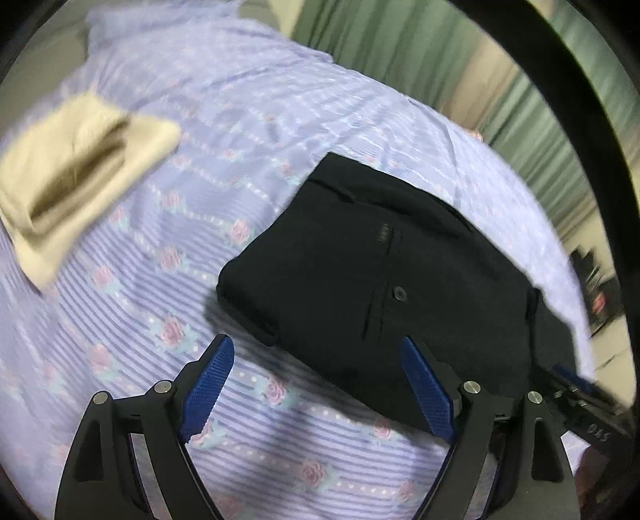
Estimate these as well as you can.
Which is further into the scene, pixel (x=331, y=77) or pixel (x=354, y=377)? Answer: pixel (x=331, y=77)
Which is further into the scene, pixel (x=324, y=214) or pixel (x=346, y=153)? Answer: pixel (x=346, y=153)
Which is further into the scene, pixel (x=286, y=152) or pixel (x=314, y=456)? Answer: pixel (x=286, y=152)
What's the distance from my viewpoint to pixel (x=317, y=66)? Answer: 579 mm
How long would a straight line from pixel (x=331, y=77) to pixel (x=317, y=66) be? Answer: 151 mm
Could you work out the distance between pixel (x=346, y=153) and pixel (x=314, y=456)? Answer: 301 mm
